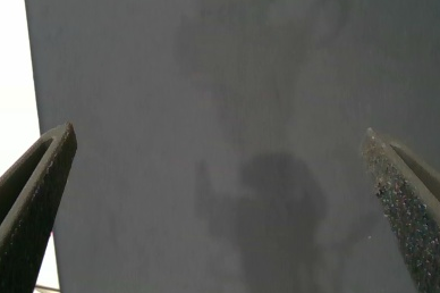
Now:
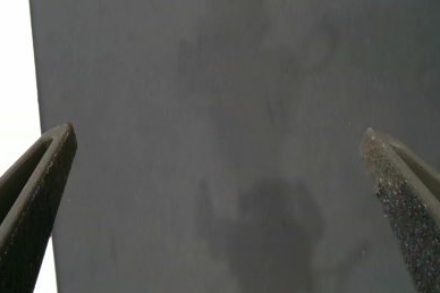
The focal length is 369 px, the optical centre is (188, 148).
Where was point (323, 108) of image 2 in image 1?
[332, 87]
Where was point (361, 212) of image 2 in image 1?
[368, 196]
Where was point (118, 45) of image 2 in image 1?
[116, 19]
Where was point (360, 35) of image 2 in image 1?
[373, 9]
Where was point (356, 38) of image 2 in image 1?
[370, 12]
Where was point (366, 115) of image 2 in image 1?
[377, 95]
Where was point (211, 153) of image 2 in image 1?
[214, 134]
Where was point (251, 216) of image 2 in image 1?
[254, 199]
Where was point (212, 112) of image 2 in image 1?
[215, 91]
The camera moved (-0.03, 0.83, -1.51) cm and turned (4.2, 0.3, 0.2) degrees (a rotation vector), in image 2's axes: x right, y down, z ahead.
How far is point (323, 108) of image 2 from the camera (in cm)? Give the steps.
In image 1: (332, 87)
Lens distortion: small
With the camera's turn undone = (332, 87) rotated by (-4.2, -0.3, -0.2) degrees = (328, 114)
Shift in y = 114 - 108 = 6 px, too small to triangulate
Depth by eye ≈ 39.9 cm
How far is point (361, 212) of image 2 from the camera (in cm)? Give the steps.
In image 1: (368, 196)
Lens distortion: small
With the camera's turn undone = (368, 196) rotated by (-4.2, -0.3, -0.2) degrees = (368, 223)
Shift in y = 223 - 212 = 11 px
Pixels from centre = 223 - 148 = 75 px
Depth = (focal length × move down - pixels from centre × move ahead) / shift = (369 × 0.83 - 75 × (-1.51)) / 11 = (306.27 - (-113.25)) / 11 = 419.52 / 11 = 38.1 cm
